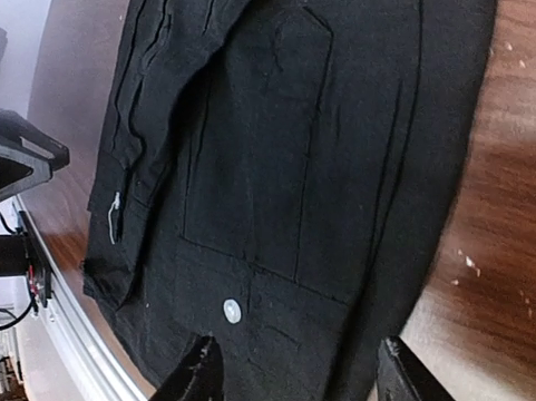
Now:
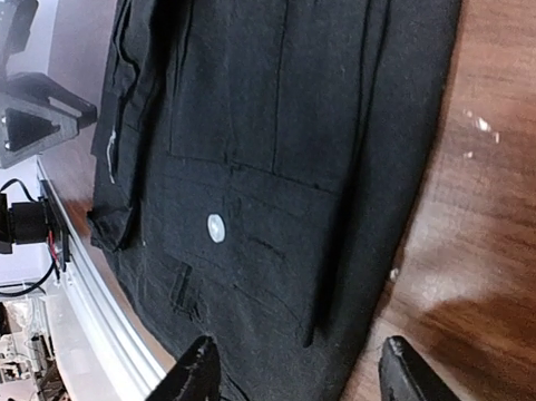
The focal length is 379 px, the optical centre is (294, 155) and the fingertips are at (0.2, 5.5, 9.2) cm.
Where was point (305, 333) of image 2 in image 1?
out of view
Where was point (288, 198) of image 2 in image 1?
[307, 303]
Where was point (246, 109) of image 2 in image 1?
[270, 223]
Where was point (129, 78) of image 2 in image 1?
[135, 149]
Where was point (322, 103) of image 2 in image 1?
[341, 231]
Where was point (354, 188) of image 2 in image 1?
[363, 300]
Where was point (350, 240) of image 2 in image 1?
[357, 337]
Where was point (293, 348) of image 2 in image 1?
out of view
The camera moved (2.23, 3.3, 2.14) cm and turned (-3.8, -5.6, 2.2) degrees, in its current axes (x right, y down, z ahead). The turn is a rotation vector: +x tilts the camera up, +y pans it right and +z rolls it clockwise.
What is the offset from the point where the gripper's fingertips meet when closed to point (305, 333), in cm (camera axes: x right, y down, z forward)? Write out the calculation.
Match in image 1: out of view, so can't triangulate
Depth ≈ 11.1 cm
Right of the camera ≈ 0.4 cm
Down from the camera ≈ 5.6 cm
From the fingertips = (right, down, depth) - fingertips = (0.4, 5.6, 11.1) - (0.2, 5.5, 9.2) = (0.2, 0.1, 1.9) cm
Between the fingers? no
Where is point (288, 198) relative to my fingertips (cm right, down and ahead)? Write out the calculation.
Match in image 1: (307, 303)
Lens distortion: too large to triangulate
Depth ≈ 11.7 cm
Right of the camera = (x - centre x) * depth / focal length = (288 - 294) * 11.7 / 379 = -0.2 cm
Down from the camera = (y - centre y) * depth / focal length = (198 - 155) * 11.7 / 379 = 1.3 cm
From the fingertips = (right, down, depth) - fingertips = (-0.2, 1.3, 11.7) - (0.2, 5.5, 9.2) = (-0.4, -4.2, 2.5) cm
Between the fingers? no
